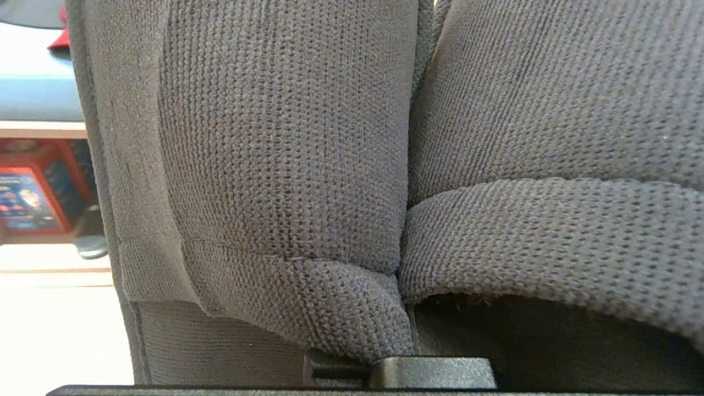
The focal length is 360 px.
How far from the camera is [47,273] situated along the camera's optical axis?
2.708 ft

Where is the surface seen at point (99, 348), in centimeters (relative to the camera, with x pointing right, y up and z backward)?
(-52.2, -31.1, -71.9)

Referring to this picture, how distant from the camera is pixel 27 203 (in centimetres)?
81.5

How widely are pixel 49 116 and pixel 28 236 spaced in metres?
0.46

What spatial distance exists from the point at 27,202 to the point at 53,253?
0.450ft

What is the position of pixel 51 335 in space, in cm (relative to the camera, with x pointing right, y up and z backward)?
(-63.0, -28.8, -73.1)

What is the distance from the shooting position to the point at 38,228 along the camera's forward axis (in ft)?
2.79

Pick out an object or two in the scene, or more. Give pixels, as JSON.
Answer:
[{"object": "slippers", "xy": [341, 164]}]

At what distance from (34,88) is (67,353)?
1.696 feet

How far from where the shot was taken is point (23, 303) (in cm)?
77.7

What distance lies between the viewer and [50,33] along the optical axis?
0.59 m

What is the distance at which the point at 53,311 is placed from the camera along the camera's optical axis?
0.77m

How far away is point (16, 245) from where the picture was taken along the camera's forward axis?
83.1 cm

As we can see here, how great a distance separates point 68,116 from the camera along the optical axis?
579mm

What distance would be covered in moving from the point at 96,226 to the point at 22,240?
18.6 cm
